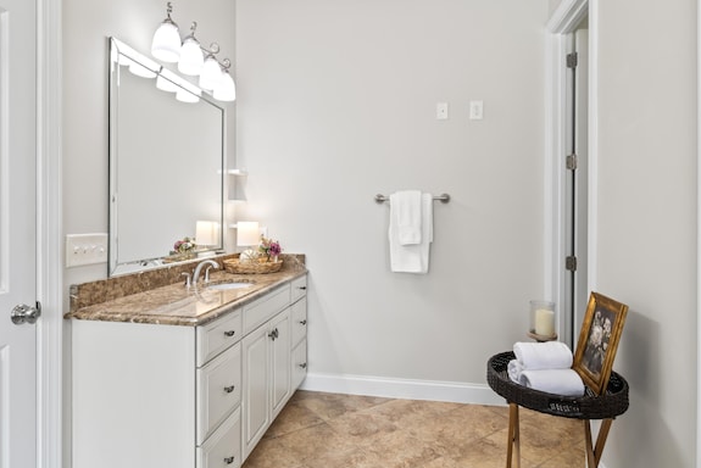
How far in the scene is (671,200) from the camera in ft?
4.09

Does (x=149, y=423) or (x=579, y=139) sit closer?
(x=149, y=423)

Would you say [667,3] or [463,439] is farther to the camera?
[463,439]

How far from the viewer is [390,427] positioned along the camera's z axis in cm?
224

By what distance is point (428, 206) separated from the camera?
2487 millimetres

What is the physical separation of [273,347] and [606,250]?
1.58 meters

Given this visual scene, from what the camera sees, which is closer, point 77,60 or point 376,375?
point 77,60

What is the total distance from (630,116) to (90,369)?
2132 millimetres

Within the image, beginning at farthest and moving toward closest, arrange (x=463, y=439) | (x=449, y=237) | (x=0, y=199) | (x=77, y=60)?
(x=449, y=237), (x=463, y=439), (x=77, y=60), (x=0, y=199)

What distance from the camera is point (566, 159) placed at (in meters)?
2.36

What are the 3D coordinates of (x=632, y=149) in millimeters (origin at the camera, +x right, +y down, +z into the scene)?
(1006, -303, 1452)

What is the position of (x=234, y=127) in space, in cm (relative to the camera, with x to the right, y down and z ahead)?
(-79, -73, 274)

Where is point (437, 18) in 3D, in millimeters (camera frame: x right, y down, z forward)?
(544, -1356, 2539)

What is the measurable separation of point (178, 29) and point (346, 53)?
1056 millimetres

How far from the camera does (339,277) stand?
105 inches

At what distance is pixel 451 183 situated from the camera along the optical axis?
2.54 metres

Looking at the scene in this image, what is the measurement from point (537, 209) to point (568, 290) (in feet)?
1.68

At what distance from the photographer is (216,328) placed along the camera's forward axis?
149cm

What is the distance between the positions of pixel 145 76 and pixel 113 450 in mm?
1554

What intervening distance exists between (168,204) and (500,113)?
198 centimetres

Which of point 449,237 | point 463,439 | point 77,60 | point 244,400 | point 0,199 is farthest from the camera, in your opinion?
point 449,237

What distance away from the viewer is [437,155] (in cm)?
255

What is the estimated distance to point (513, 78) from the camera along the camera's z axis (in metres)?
2.46
